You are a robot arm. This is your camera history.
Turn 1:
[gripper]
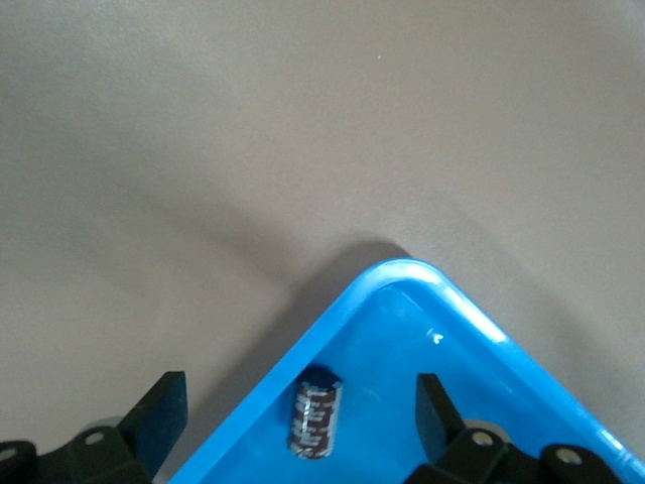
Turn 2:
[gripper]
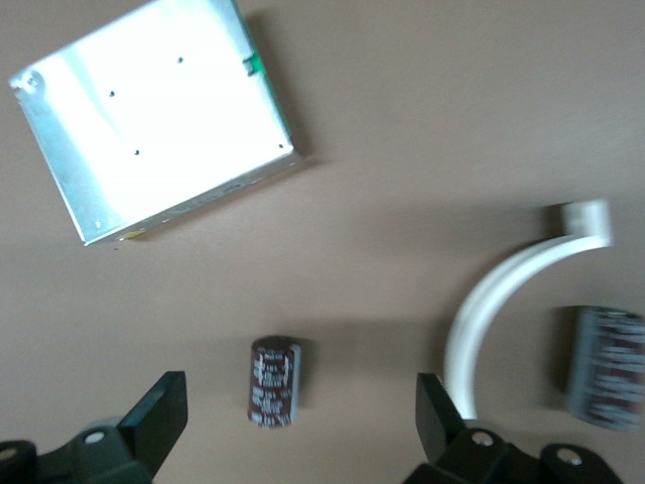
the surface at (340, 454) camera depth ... 0.255 metres
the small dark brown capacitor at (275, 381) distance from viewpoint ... 0.226 metres
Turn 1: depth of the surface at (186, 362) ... 0.248 metres
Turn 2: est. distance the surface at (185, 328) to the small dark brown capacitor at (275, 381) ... 0.074 metres
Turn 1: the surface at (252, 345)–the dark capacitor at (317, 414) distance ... 0.059 metres
